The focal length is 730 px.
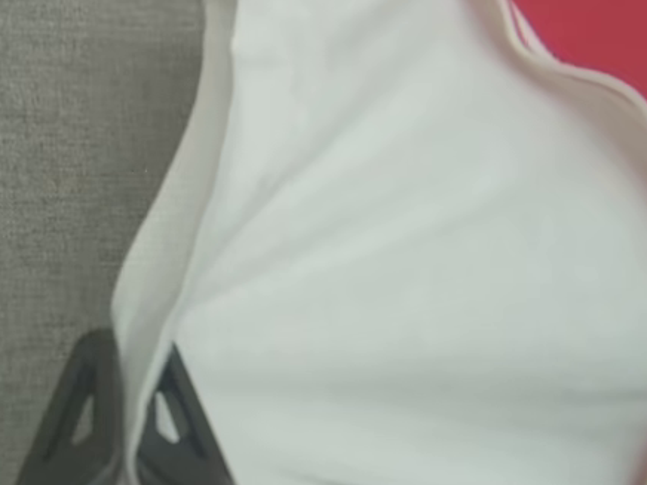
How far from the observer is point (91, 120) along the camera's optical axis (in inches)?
7.15

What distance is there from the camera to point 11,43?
0.178 m

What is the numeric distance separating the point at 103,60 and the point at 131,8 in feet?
0.061

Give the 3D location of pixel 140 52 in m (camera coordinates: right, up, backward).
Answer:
(-0.048, 0.052, -0.194)

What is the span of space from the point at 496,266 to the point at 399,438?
0.039 meters

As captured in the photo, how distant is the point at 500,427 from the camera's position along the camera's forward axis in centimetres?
16.7

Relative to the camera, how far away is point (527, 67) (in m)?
0.186

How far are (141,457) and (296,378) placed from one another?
0.068 m

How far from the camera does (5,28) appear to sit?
0.587 ft

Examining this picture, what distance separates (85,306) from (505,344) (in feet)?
0.299

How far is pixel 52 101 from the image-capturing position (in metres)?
0.178

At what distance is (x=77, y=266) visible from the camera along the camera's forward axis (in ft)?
0.556

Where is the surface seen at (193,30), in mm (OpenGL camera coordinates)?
(-35, 59, -203)

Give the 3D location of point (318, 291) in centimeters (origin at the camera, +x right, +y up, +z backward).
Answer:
(-0.1, -0.9, -14.5)

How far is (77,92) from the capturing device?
0.182 m

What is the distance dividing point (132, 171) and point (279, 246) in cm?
5.8

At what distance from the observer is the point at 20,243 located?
164 millimetres
